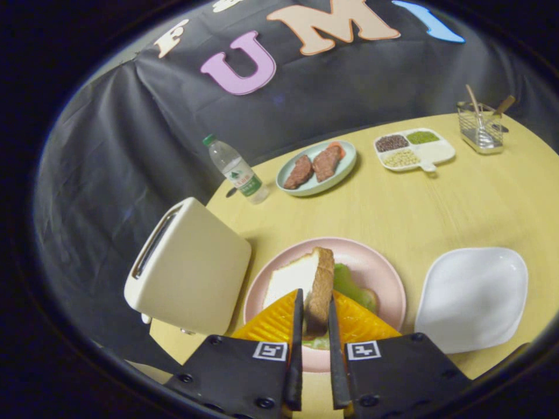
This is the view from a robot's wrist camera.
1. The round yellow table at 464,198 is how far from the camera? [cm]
18.3
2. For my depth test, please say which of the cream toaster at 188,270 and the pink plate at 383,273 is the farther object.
cream toaster
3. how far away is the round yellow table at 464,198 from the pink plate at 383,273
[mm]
190
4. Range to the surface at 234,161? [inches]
17.1
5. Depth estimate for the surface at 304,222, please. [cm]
34.2
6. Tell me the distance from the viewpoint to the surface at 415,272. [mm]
169
